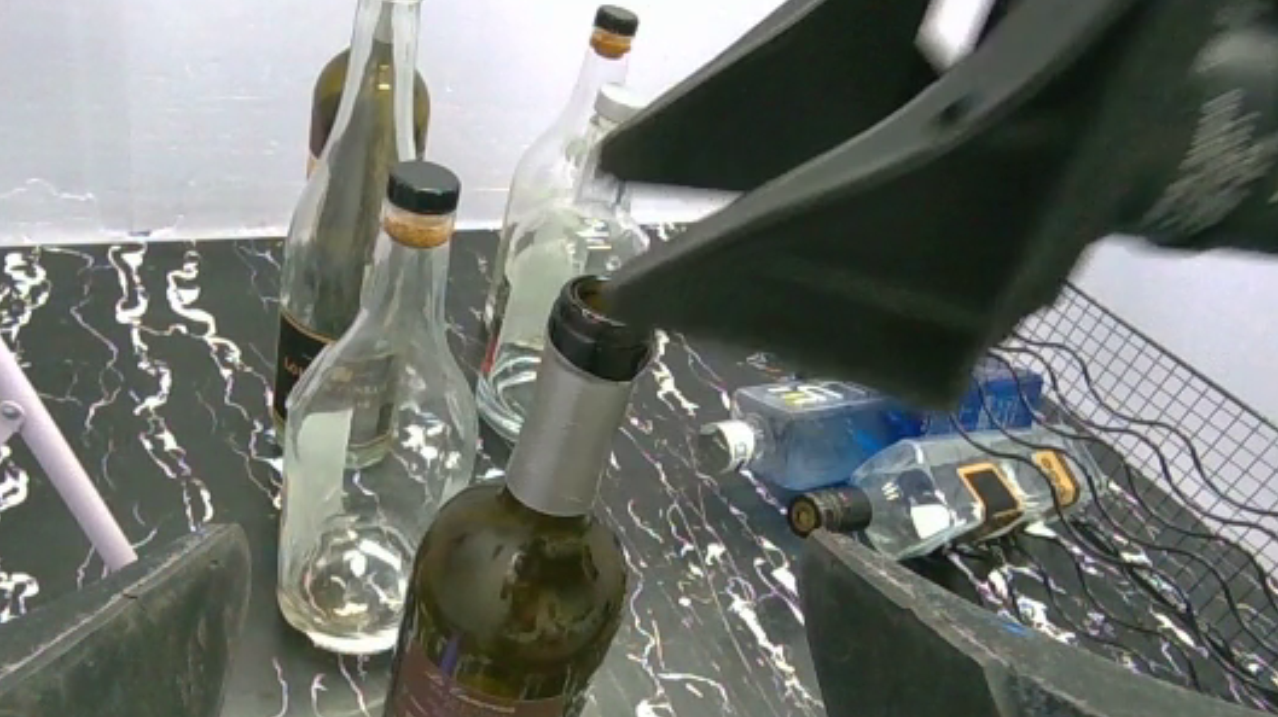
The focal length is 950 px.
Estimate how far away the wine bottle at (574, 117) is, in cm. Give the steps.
Actual span ≈ 20.6 cm
Endpoints: (488, 292), (629, 9)
Span in pixels = sqrt((629 - 488)^2 + (292 - 9)^2) = 316 px
Distance = focal length * actual span / span in pixels = 950 * 20.6 / 316 = 61.9 cm
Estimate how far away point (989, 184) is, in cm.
17.9
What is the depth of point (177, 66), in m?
0.688
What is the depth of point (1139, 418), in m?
0.835
